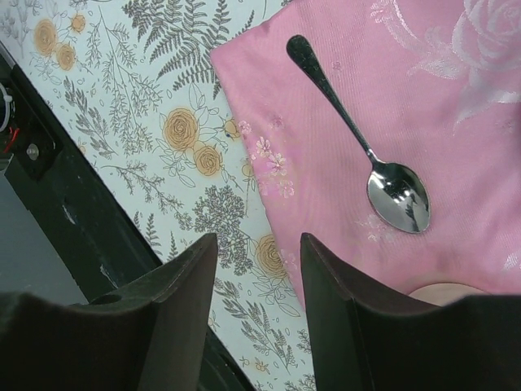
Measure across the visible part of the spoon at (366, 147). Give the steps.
Real size ≈ 16.9 cm
Opposite edges: (296, 36), (420, 231)
Size in pixels = √((420 - 296)² + (231 - 36)²) = 231 px
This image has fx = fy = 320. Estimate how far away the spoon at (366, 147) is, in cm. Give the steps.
Depth = focal length × real size / size in pixels = 320 × 16.9 / 231 = 23.4 cm
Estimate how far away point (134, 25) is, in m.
0.309
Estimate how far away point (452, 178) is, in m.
0.210
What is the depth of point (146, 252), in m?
0.341
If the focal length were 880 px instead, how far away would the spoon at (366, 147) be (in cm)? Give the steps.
Depth = focal length × real size / size in pixels = 880 × 16.9 / 231 = 64.4 cm
